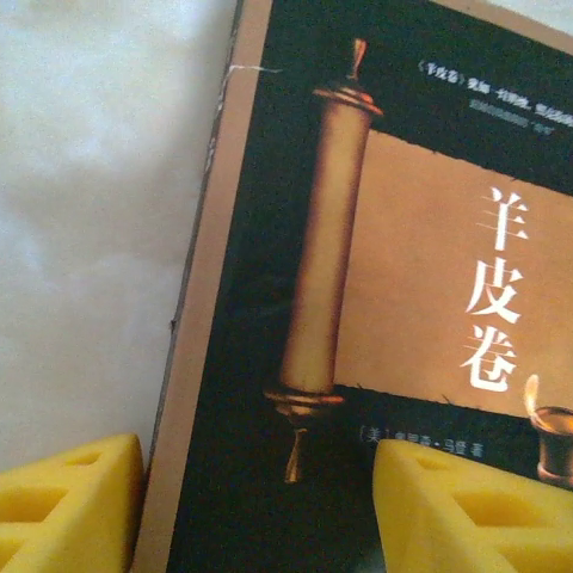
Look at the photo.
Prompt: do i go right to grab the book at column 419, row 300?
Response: yes

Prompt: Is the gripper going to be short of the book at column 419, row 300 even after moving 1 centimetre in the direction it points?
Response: yes

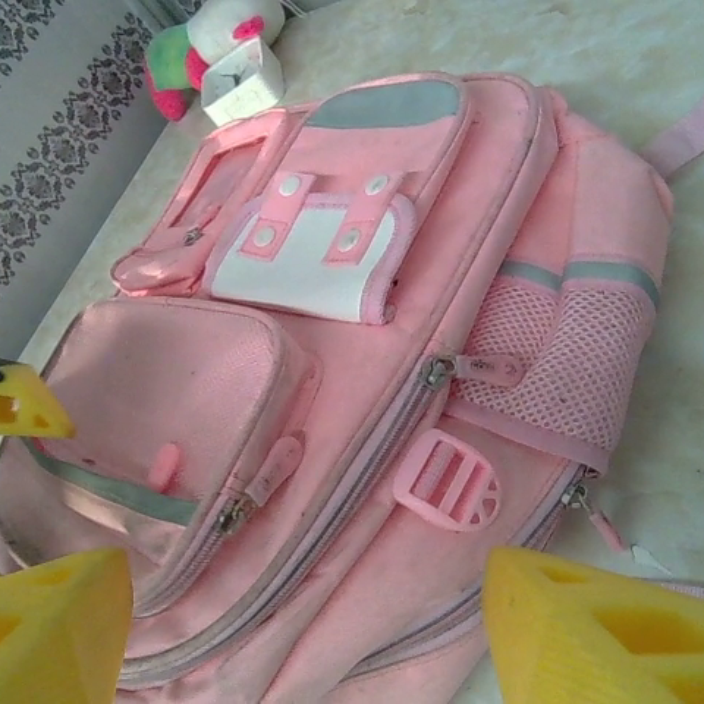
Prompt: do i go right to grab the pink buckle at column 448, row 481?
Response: yes

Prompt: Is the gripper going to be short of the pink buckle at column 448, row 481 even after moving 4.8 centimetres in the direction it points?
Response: yes

